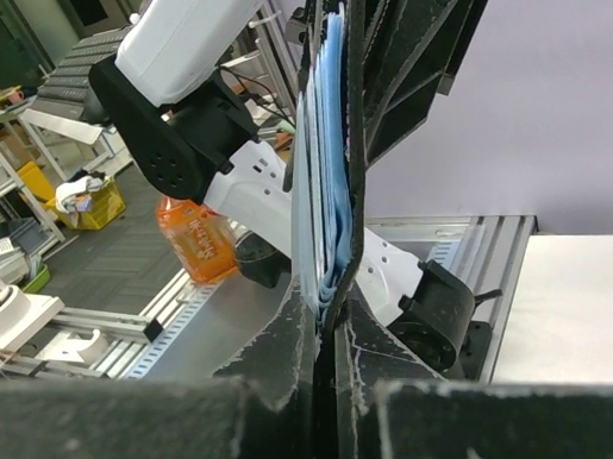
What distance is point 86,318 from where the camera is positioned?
89.1 centimetres

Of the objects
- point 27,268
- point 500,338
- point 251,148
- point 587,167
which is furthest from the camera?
point 27,268

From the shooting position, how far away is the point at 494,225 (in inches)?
28.18

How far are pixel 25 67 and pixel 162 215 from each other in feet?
14.935

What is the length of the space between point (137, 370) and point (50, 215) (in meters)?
3.138

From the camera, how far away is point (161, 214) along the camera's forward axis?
802mm

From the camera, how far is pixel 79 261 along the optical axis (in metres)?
3.083

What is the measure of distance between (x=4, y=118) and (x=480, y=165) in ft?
13.970

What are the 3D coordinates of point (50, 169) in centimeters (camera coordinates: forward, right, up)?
(397.9, -192.9, 45.5)

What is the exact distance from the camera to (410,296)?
0.436m

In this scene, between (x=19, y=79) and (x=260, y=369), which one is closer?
(x=260, y=369)

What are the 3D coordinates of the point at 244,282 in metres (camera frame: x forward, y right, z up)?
(0.834, -0.098, -0.085)

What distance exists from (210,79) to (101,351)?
0.550m

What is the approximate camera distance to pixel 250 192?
428 mm

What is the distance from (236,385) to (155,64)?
1.262 ft

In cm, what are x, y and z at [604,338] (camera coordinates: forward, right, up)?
(50.3, 30.2, -11.0)

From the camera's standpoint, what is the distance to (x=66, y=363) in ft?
2.693

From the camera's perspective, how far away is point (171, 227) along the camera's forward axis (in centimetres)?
79.8

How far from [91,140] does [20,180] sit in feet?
10.596

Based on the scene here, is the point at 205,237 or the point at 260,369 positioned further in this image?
the point at 205,237

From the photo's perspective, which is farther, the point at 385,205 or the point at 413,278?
the point at 385,205

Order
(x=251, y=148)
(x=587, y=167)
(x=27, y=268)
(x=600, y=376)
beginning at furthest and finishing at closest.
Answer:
(x=27, y=268) → (x=587, y=167) → (x=600, y=376) → (x=251, y=148)

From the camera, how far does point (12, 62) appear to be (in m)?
4.471
